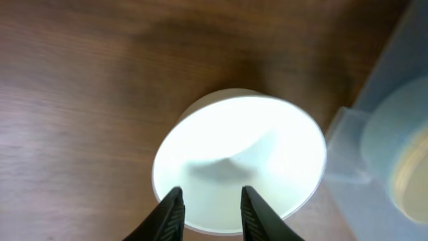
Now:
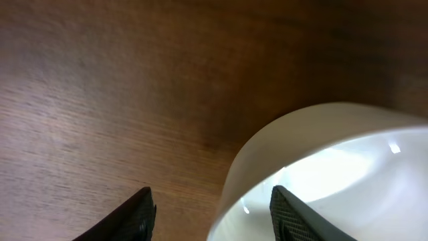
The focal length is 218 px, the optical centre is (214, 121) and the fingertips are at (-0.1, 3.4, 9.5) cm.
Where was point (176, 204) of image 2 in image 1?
[142, 168]
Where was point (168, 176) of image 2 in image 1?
[134, 147]
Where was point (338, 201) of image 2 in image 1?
[248, 154]
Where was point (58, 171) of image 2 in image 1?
[54, 152]
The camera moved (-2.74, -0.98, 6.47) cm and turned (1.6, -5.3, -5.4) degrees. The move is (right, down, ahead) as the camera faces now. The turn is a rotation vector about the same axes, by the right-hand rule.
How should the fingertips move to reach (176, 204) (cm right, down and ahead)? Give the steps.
Same point in image 1: (142, 168)
Lens distortion: small
Without the rotation = (142, 168) rotated by (-1.6, 5.3, 5.4) degrees = (159, 167)
Shift in y = 167 - 204 = -37 px
Pixels from centre = 167 - 121 = 46 px
Depth = (focal length * move down - pixels from centre * move ahead) / shift = (218 * (-0.98) - 46 * 6.47) / (-37) = (-213.64 - 297.62) / (-37) = -511.26 / (-37) = 13.8 cm
Right of the camera = (x - centre x) * depth / focal length = (176 - 214) * 13.8 / 218 = -2.4 cm
Down from the camera = (y - centre y) * depth / focal length = (204 - 121) * 13.8 / 218 = 5.3 cm
From the fingertips = (right, down, depth) - fingertips = (-2.4, 5.3, 13.8) - (-0.1, 3.4, 9.5) = (-2.3, 1.9, 4.3) cm
Is that point where the fingertips would close? no
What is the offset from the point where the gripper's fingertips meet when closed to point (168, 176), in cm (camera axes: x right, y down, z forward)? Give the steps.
Same point in image 1: (134, 147)
Lens distortion: small
Without the rotation = (134, 147) rotated by (-1.6, 5.3, 5.4) degrees = (154, 146)
Shift in y = 146 - 176 = -30 px
Pixels from centre = 146 - 121 = 25 px
Depth = (focal length * move down - pixels from centre * move ahead) / shift = (218 * (-0.98) - 25 * 6.47) / (-30) = (-213.64 - 161.75) / (-30) = -375.39 / (-30) = 12.5 cm
Right of the camera = (x - centre x) * depth / focal length = (168 - 214) * 12.5 / 218 = -2.6 cm
Down from the camera = (y - centre y) * depth / focal length = (176 - 121) * 12.5 / 218 = 3.2 cm
From the fingertips = (right, down, depth) - fingertips = (-2.6, 3.2, 12.5) - (-0.1, 3.4, 9.5) = (-2.5, -0.2, 3.0) cm
Is that point where the fingertips would close? no
